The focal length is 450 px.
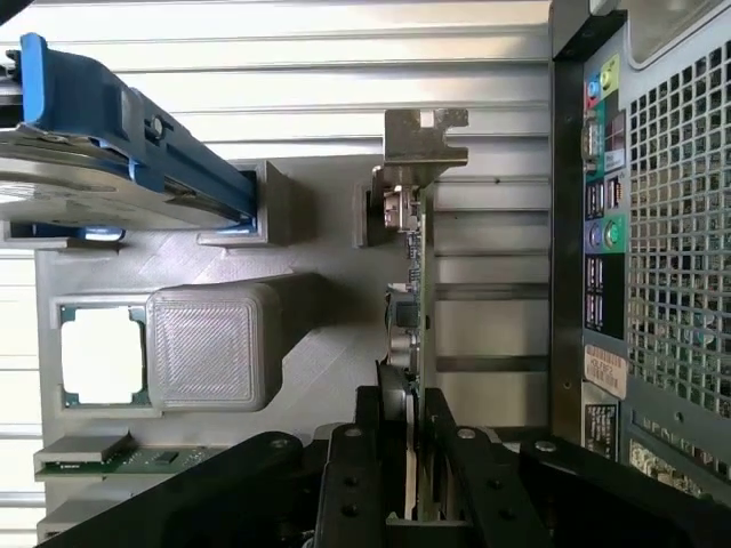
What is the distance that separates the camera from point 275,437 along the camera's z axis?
10.6cm

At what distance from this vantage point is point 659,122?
162 millimetres

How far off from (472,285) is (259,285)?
0.162 m

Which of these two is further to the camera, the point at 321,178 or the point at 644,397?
the point at 321,178

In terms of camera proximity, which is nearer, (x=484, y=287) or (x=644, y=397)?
(x=644, y=397)

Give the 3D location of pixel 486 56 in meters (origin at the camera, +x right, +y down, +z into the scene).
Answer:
(0.065, -0.120, 0.241)

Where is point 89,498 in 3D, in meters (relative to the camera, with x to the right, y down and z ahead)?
(-0.151, 0.120, 0.244)

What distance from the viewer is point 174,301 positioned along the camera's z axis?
100 millimetres

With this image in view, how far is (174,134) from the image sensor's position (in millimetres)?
126

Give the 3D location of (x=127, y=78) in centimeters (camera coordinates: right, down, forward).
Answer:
(-13.3, -11.3, 24.9)

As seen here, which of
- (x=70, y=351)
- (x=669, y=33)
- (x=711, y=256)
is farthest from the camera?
(x=70, y=351)

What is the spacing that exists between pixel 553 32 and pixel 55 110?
0.743ft

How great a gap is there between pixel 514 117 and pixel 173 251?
0.651ft

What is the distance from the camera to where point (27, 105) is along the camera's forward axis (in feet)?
0.259

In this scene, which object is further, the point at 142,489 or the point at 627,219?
the point at 142,489

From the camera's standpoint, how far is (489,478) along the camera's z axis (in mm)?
86

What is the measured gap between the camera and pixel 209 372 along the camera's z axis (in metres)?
0.100

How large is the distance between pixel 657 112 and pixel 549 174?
6.5cm

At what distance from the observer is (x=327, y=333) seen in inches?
9.49

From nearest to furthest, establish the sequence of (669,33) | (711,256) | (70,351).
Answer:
(711,256) < (669,33) < (70,351)

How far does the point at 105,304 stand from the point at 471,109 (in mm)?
221

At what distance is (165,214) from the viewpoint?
179mm

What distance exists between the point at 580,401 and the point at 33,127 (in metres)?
0.242
